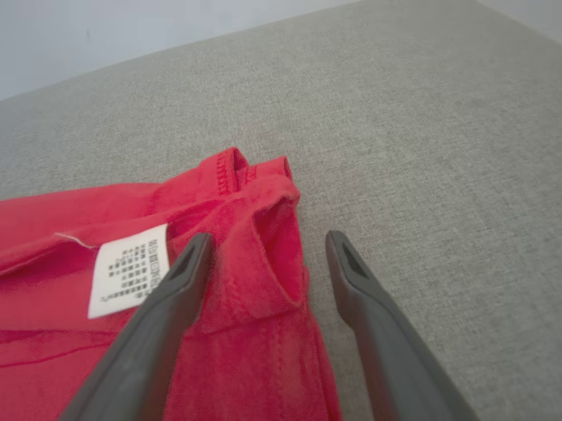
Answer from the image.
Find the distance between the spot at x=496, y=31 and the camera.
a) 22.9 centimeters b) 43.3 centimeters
a

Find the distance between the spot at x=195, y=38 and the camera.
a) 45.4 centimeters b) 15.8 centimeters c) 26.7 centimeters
a

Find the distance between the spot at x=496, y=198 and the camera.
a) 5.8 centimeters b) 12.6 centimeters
b

